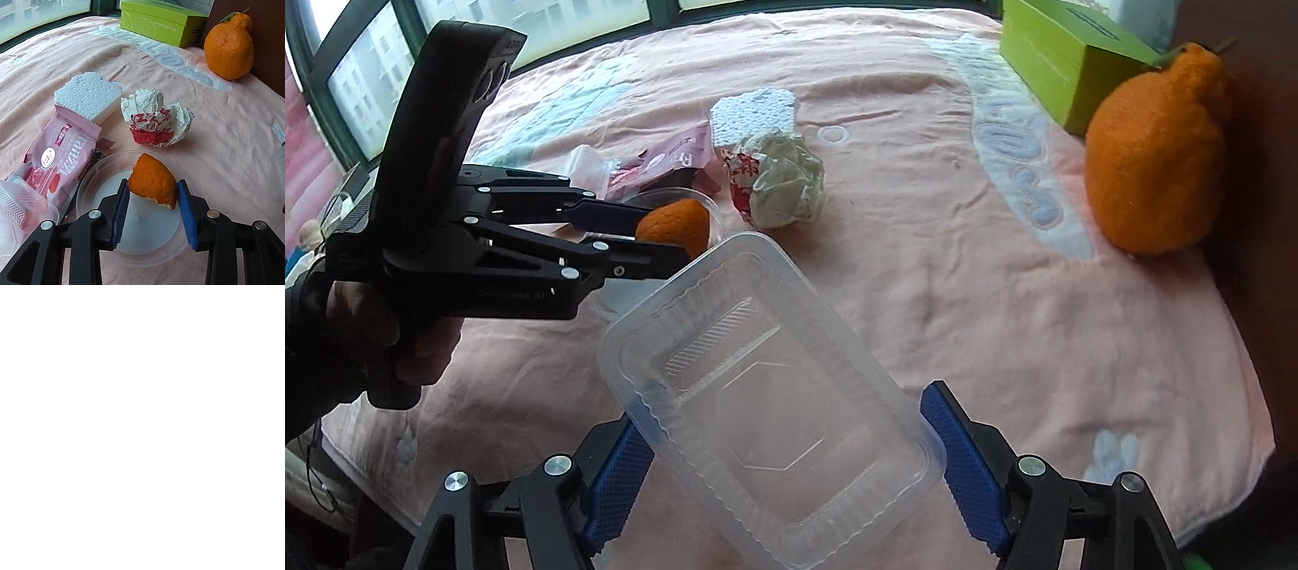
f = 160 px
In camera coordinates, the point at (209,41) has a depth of 24.9 centimeters.
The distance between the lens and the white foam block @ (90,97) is 16.1 centimeters.
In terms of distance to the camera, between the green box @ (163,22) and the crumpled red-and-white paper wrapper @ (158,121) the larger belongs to the green box.
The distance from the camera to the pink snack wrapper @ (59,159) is 12.9 centimeters.
